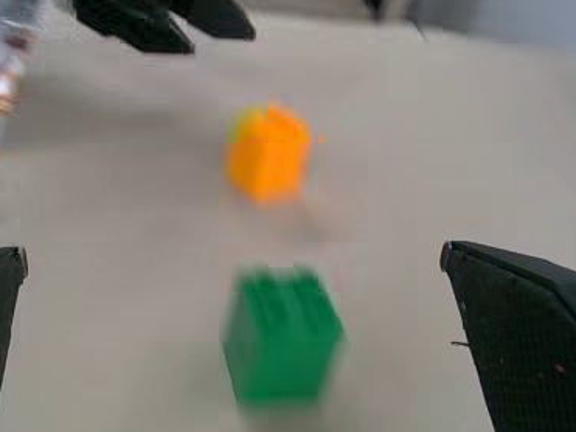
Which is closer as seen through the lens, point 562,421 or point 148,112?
point 562,421

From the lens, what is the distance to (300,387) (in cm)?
22.4

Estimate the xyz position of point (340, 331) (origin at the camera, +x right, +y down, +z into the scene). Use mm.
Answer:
(17, 39, 212)

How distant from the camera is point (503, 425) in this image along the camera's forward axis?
90 millimetres

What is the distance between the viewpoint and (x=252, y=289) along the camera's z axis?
0.716ft

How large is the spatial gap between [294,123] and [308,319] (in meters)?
0.150

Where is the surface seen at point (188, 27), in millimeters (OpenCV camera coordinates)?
(-86, -164, 523)

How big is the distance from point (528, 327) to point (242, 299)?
0.143 m

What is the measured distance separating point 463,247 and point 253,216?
0.228 metres

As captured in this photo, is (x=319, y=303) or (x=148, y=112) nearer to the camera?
(x=319, y=303)

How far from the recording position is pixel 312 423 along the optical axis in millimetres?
224

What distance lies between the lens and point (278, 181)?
1.106 feet

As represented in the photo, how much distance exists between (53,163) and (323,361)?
194mm

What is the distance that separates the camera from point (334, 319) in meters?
0.215

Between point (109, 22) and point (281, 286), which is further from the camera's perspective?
point (109, 22)

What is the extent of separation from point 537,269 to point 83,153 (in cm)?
29.9

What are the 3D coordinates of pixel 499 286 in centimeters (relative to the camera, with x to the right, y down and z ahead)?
(3.0, 1.0, 9.1)

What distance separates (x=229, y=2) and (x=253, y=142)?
12.0 centimetres

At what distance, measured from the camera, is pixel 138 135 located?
36.9 cm

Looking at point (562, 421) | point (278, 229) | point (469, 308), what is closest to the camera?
point (562, 421)

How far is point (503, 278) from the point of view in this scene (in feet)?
0.296

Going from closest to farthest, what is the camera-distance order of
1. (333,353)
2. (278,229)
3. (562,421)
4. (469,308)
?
(562,421), (469,308), (333,353), (278,229)

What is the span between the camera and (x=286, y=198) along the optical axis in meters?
0.346
